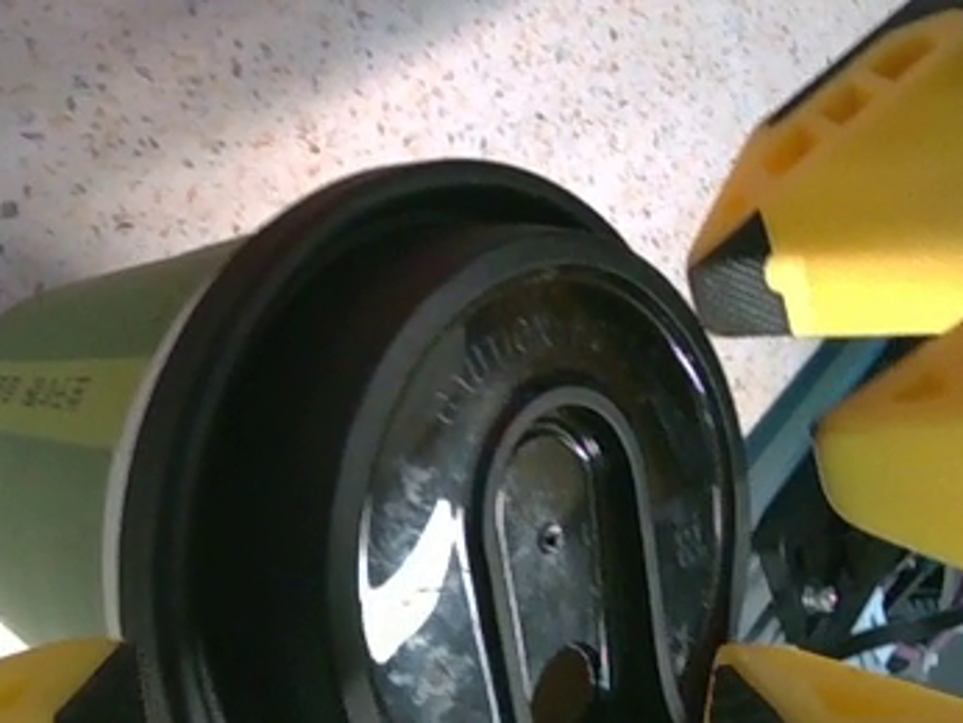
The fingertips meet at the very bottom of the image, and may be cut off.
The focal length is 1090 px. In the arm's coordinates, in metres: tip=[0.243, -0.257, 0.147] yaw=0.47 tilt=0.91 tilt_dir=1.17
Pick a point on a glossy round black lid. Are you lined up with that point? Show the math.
Glossy round black lid: pixel (446, 565)
Going straight down, the gripper lands at: (335, 669)
Offset right in the picture ≈ 0.013 m
Offset up in the picture ≈ 0.008 m
Picture right, in the arm's axes = (cos(yaw), sin(yaw)) = (cos(0.47), sin(0.47)) = (0.892, 0.453)
Picture up, in the arm's axes = (-sin(yaw), cos(yaw)) = (-0.453, 0.892)
Move = offset right × picture right + offset up × picture up = 0.013 × (0.892, 0.453) + 0.008 × (-0.453, 0.892) = (0.008, 0.013) m
Target = tip + move = (0.243, -0.257) + (0.008, 0.013) = (0.251, -0.244) m
Distance to move = √(0.008² + 0.013²) = 0.015 m
Lined up (within 0.02 m)? 0.015 < 0.02, so yes
